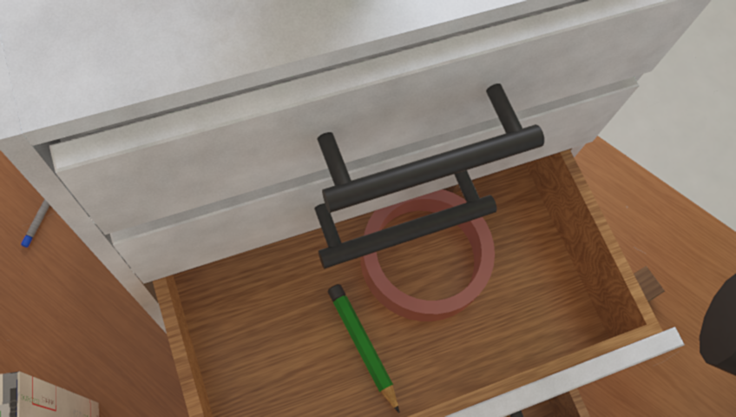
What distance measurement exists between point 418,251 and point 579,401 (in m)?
0.21

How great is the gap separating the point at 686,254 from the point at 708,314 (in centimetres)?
17.6

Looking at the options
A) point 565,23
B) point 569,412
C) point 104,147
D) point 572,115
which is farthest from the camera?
point 569,412

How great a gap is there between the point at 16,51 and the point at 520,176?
0.38 meters

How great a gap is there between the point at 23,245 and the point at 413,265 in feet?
1.32

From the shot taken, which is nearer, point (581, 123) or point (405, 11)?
point (405, 11)

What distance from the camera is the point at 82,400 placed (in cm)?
59.0

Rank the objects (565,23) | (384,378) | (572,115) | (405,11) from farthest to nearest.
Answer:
1. (384,378)
2. (572,115)
3. (565,23)
4. (405,11)

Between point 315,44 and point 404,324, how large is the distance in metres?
0.27

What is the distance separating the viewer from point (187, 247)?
38.1 cm

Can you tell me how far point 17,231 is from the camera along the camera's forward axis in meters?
0.69

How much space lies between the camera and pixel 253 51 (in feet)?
0.90

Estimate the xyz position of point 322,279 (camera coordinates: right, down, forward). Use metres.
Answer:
(-0.033, 0.051, 0.507)

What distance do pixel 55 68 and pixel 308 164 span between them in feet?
0.40

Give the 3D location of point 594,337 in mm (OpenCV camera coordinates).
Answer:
(165, 94, 509)

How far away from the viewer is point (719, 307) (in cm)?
56.7

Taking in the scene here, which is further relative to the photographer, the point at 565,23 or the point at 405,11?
the point at 565,23

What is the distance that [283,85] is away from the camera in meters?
0.28

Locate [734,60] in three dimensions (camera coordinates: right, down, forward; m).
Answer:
(0.915, -0.369, 1.747)

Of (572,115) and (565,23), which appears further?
(572,115)

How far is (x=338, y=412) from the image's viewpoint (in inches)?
18.67

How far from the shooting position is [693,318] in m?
0.72

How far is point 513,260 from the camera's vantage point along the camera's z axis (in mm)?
525
